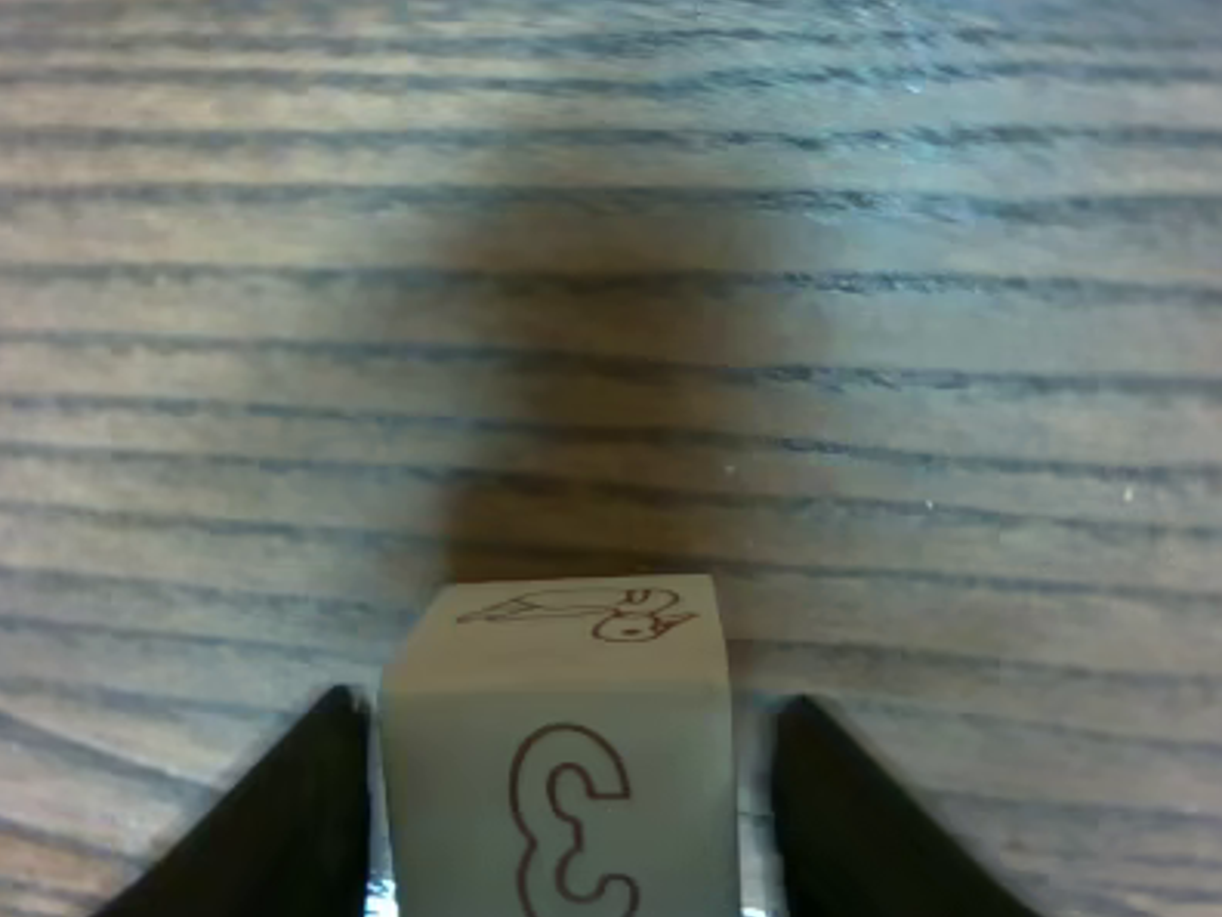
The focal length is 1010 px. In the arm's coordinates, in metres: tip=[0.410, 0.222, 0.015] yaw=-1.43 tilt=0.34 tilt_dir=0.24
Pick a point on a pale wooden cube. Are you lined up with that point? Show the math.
Pale wooden cube: pixel (556, 810)
Spot straight below the gripper: (593, 743)
Offset right in the picture ≈ -0.003 m
Offset up in the picture ≈ 0.002 m
Picture right, in the arm's axes = (cos(yaw), sin(yaw)) = (cos(-1.43), sin(-1.43)) = (0.140, -0.990)
Picture up, in the arm's axes = (-sin(yaw), cos(yaw)) = (0.990, 0.140)
Move = offset right * picture right + offset up * picture up = -0.003 * (0.140, -0.990) + 0.002 * (0.990, 0.140) = (0.002, 0.003) m
New position = tip + move = (0.410, 0.222) + (0.002, 0.003) = (0.412, 0.225) m
Length of the move = sqrt(0.002^2 + 0.003^2) = 0.004 m
Lined up (within 0.02 m)? 0.004 < 0.02, so yes
